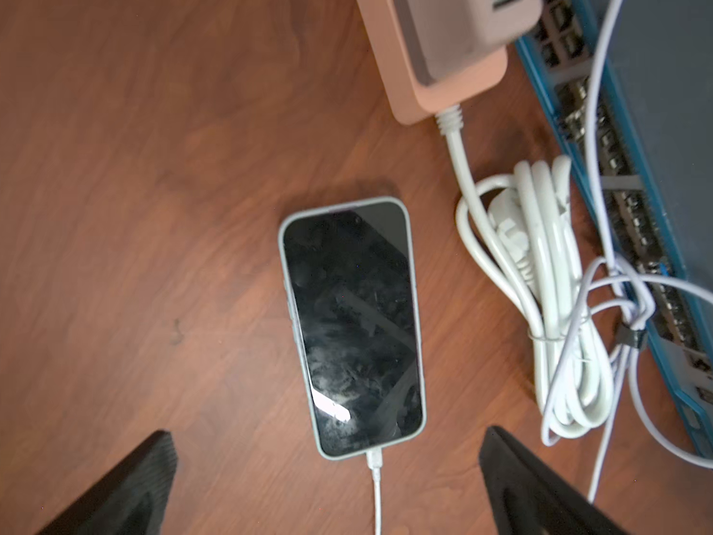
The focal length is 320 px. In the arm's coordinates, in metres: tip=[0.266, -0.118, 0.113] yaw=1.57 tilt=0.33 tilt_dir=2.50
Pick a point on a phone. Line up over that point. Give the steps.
Phone: pixel (346, 246)
Spot straight below the gripper: (299, 311)
Error right in the image ≈ 0.027 m
Error up in the image ≈ 0.034 m
Image right, in the arm's axes = (cos(yaw), sin(yaw)) = (cos(1.57), sin(1.57)) = (0.001, 1.000)
Image up, in the arm's axes = (-sin(yaw), cos(yaw)) = (-1.000, 0.001)
Move = error right × image right + error up × image up = 0.027 × (0.001, 1.000) + 0.034 × (-1.000, 0.001) = (-0.034, 0.027) m
Target = tip + move = (0.266, -0.118) + (-0.034, 0.027) = (0.232, -0.091) m
Distance to move = √((-0.034)² + 0.027²) = 0.043 m
Lined up already (within 0.02 m)? 0.043 ≥ 0.02, so no
